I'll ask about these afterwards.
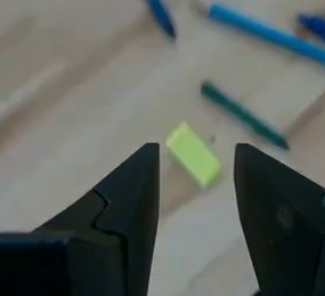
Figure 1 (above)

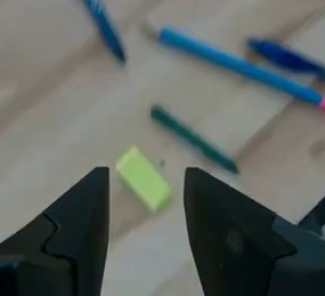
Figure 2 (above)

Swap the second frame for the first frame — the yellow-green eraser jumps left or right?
Right
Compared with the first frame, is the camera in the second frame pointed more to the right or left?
Right
